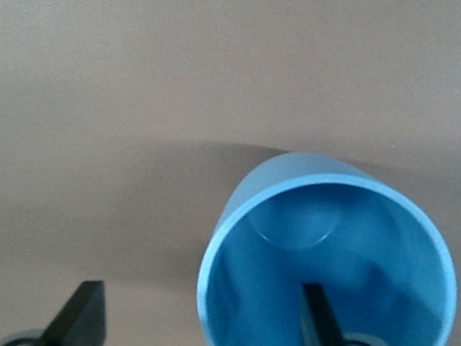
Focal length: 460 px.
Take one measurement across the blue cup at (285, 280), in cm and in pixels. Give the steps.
Real span ≈ 7.5 cm
Endpoints: (197, 308), (439, 234)
Span in pixels = √((439 - 197)² + (308 - 234)²) = 253 px
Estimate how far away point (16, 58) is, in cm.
23.5
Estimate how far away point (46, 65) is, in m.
0.235
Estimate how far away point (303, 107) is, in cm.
23.6
